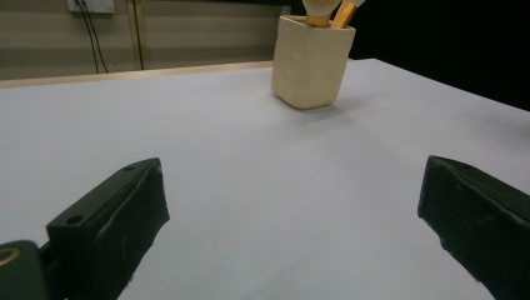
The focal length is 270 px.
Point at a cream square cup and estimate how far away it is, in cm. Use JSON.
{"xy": [311, 51], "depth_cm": 32.9}
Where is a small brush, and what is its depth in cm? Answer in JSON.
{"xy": [316, 20], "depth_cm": 31.3}
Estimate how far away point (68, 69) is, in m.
1.22
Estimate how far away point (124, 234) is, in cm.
6.8
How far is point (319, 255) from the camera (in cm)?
18.5
